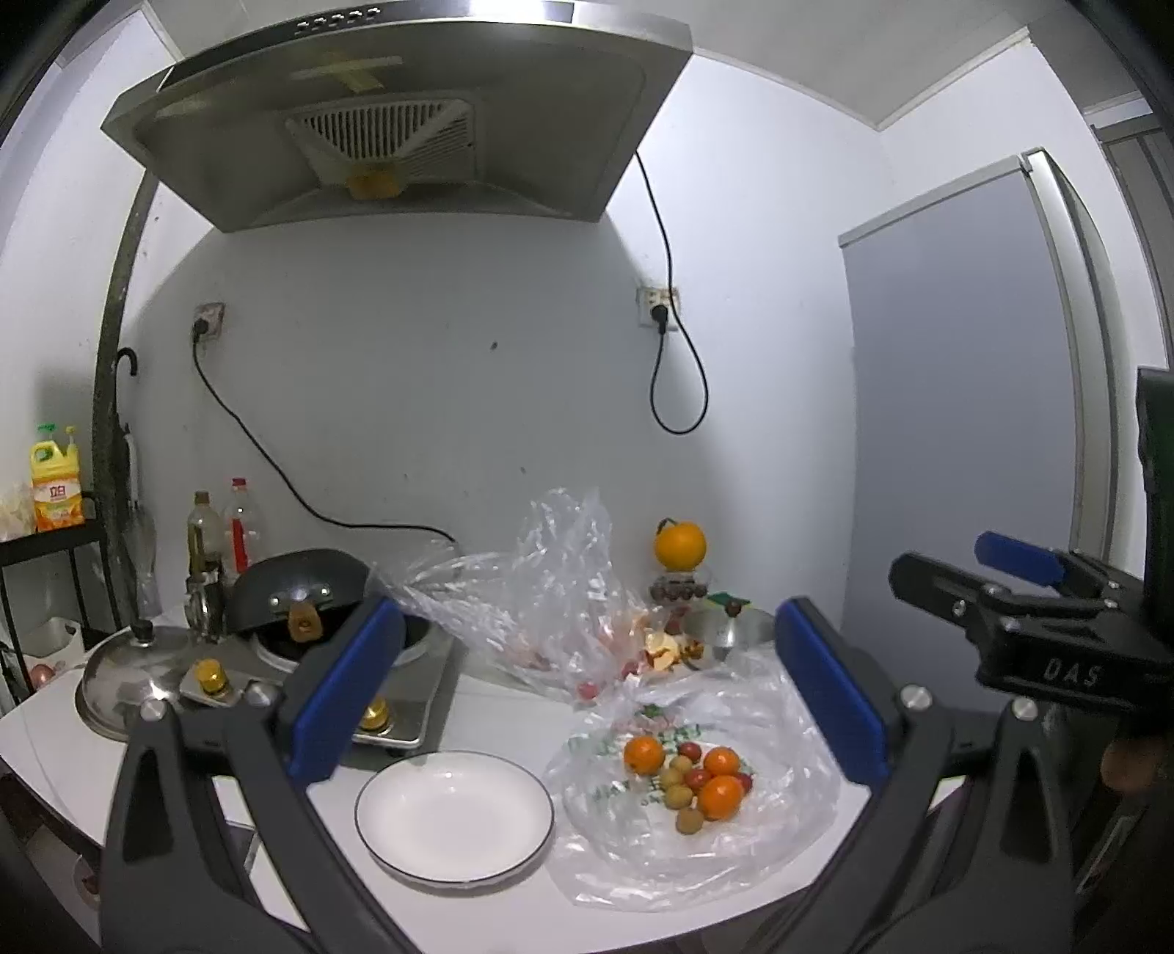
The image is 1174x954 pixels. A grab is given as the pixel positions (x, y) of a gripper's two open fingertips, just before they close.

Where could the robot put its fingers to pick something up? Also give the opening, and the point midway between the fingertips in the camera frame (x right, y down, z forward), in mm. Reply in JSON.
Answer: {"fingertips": [[694, 784], [726, 832]], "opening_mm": 78, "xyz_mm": [117, 313, 324]}

